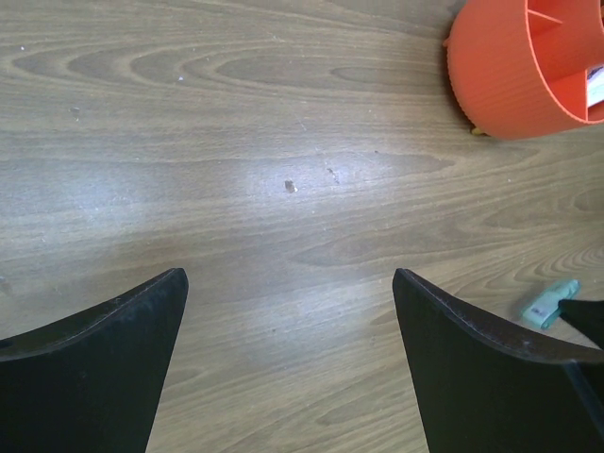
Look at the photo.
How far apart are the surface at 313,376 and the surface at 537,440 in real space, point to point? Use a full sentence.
A straight line from the surface at 313,376 to the surface at 537,440 would be 0.252 m long.
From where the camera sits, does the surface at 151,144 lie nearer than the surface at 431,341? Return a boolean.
False
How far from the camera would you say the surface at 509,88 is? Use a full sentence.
The distance between the lens and the surface at 509,88 is 0.295 m.
